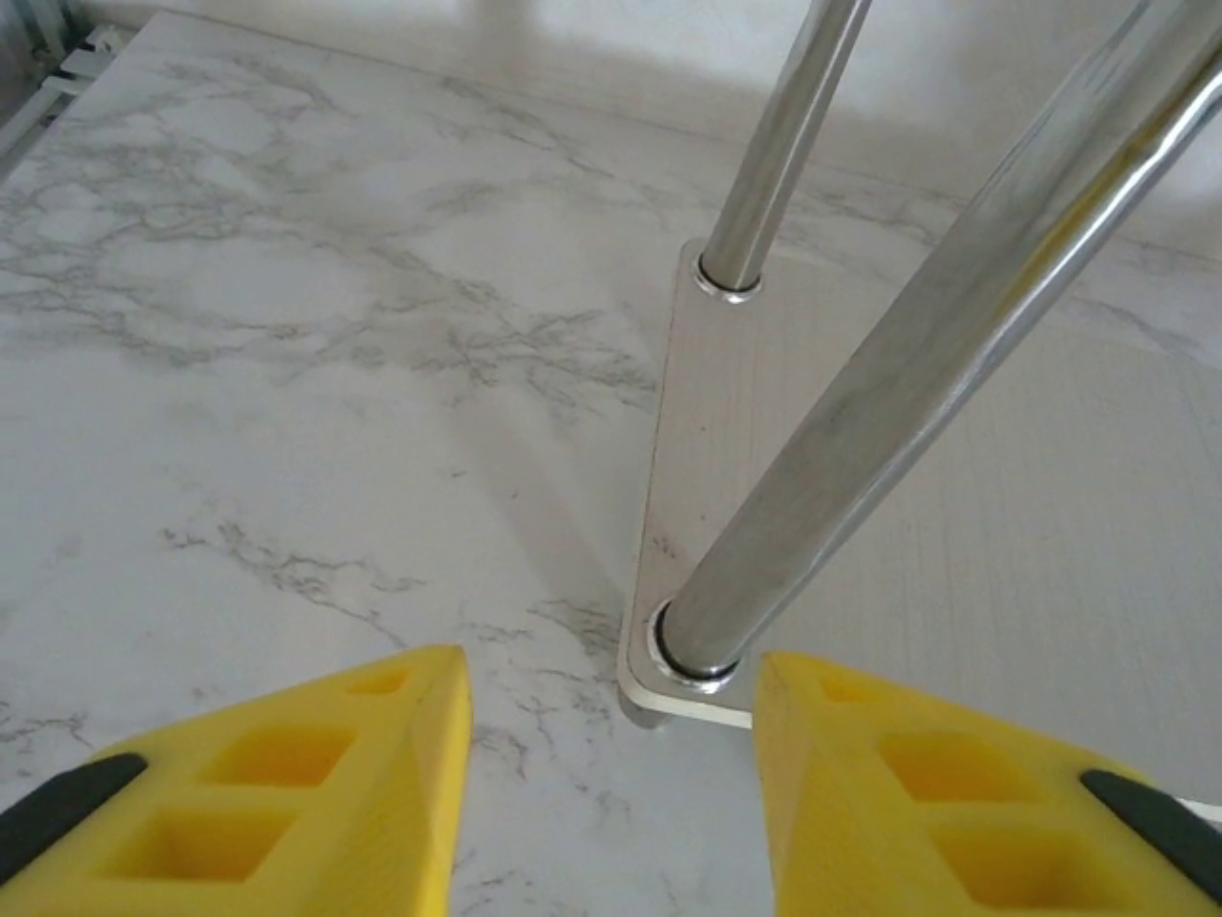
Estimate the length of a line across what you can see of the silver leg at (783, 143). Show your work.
Real span ≈ 2.0 cm
Endpoints: (755, 132), (808, 153)
Span in pixels = √((808 - 755)² + (153 - 132)²) = 57 px
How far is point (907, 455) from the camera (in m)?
0.13
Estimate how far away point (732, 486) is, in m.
0.26
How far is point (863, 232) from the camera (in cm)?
45.5
